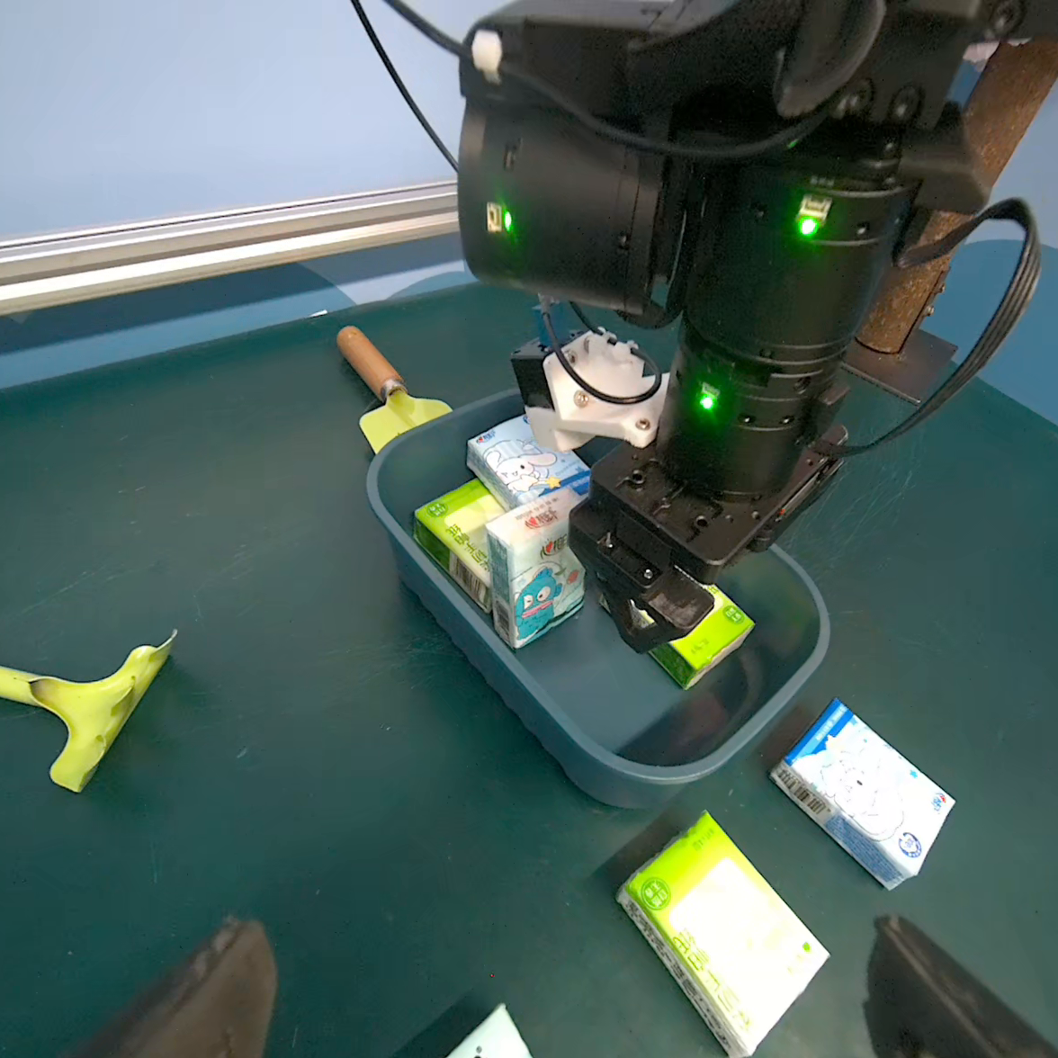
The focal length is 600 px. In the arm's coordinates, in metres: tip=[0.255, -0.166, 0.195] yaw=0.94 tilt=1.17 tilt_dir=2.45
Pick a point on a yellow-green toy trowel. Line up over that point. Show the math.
Yellow-green toy trowel: at (398, 398)
Where the gripper would land: (514, 1033)
Gap right in the picture ≈ -0.101 m
Gap up in the picture ≈ 0.341 m
Picture right, in the arm's axes = (cos(yaw), sin(yaw)) = (cos(0.94), sin(0.94)) = (0.590, 0.808)
Picture up, in the arm's axes = (-sin(yaw), cos(yaw)) = (-0.808, 0.590)
Move = gap right · picture right + gap up · picture up = -0.101 · (0.590, 0.808) + 0.341 · (-0.808, 0.590) = (-0.335, 0.120) m
Goal = tip + move = (0.255, -0.166) + (-0.335, 0.120) = (-0.080, -0.046) m
Length of the move = √((-0.335)² + 0.120²) = 0.356 m
Lined up already (within 0.02 m)? 0.356 ≥ 0.02, so no
